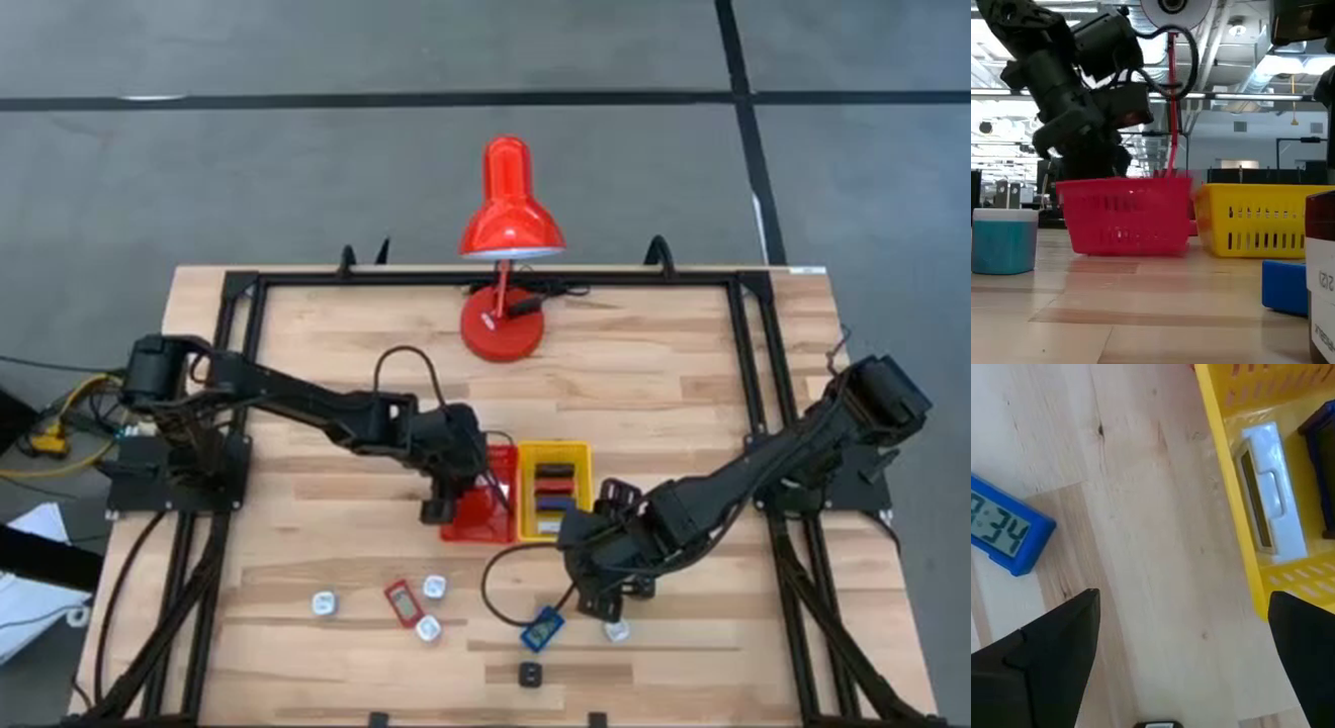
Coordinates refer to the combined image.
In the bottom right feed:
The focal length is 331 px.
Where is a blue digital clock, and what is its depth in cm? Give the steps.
Position in the image: (988, 519)
Edges: (973, 545), (1004, 492)
Size in the image = sqrt((1004 - 973)**2 + (545 - 492)**2) = 61 px
True size ~ 3.3 cm
Distance from the camera = focal length * true size / size in the image = 331 * 3.3 / 61 = 17.9 cm
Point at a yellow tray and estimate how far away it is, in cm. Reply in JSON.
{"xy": [1317, 570], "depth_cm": 16.4}
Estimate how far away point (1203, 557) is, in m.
0.18
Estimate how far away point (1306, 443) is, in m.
0.18
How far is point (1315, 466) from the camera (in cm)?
17.1
